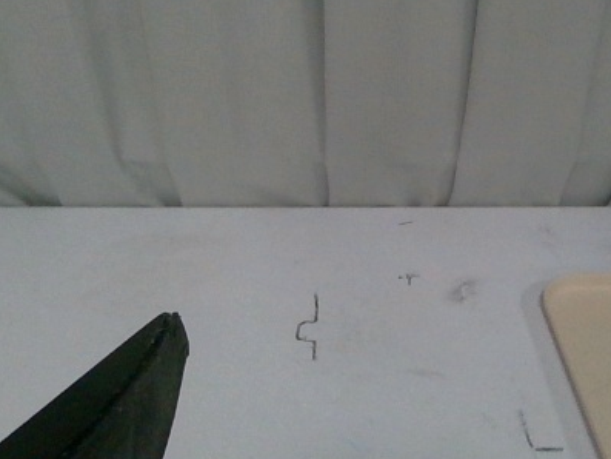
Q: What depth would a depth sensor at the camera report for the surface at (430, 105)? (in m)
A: 0.522
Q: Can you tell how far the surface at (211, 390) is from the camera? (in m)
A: 0.431
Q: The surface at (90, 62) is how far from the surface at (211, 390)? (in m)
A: 0.284
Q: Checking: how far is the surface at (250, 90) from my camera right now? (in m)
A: 0.523
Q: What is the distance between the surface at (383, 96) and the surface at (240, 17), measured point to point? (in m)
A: 0.134
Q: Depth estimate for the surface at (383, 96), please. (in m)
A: 0.517
